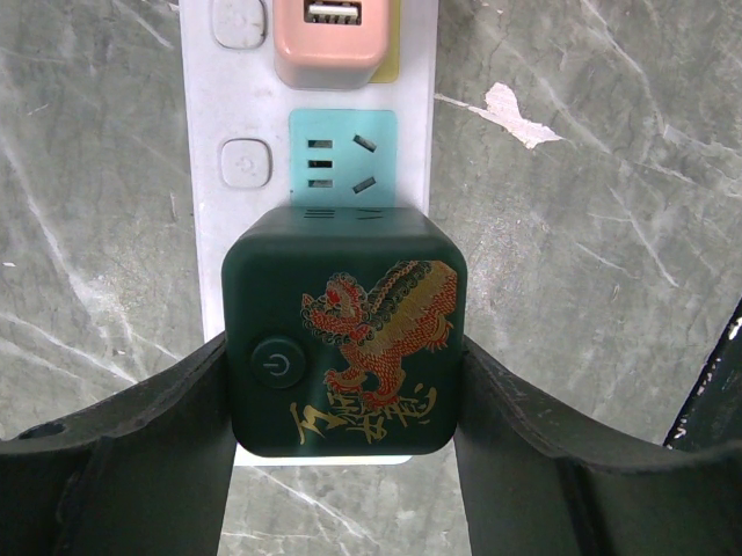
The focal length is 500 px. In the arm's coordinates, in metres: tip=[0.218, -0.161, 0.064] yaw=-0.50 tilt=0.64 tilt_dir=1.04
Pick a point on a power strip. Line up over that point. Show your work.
Power strip: at (244, 103)
Where the gripper would land: (350, 339)
Gap right in the picture ≈ -0.033 m
Gap up in the picture ≈ 0.069 m
Picture right, in the arm's axes = (cos(yaw), sin(yaw)) = (cos(-0.50), sin(-0.50)) = (0.878, -0.479)
Picture up, in the arm's axes = (-sin(yaw), cos(yaw)) = (0.479, 0.878)
Move = gap right × picture right + gap up × picture up = -0.033 × (0.878, -0.479) + 0.069 × (0.479, 0.878) = (0.004, 0.076) m
Goal = tip + move = (0.218, -0.161) + (0.004, 0.076) = (0.222, -0.085) m
Length of the move = √(0.004² + 0.076²) = 0.076 m
Lined up already (within 0.02 m)? 0.076 ≥ 0.02, so no
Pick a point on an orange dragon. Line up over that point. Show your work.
Orange dragon: at (384, 323)
Where the gripper would land: (350, 339)
Gap right in the picture ≈ 0.009 m
Gap up in the picture ≈ 0.016 m
Picture right, in the arm's axes = (cos(yaw), sin(yaw)) = (cos(-0.50), sin(-0.50)) = (0.878, -0.479)
Picture up, in the arm's axes = (-sin(yaw), cos(yaw)) = (0.479, 0.878)
Move = gap right × picture right + gap up × picture up = 0.009 × (0.878, -0.479) + 0.016 × (0.479, 0.878) = (0.016, 0.010) m
Goal = tip + move = (0.218, -0.161) + (0.016, 0.010) = (0.234, -0.151) m
Length of the move = √(0.016² + 0.010²) = 0.019 m
Lined up already (within 0.02 m)? 0.019 < 0.02, so yes
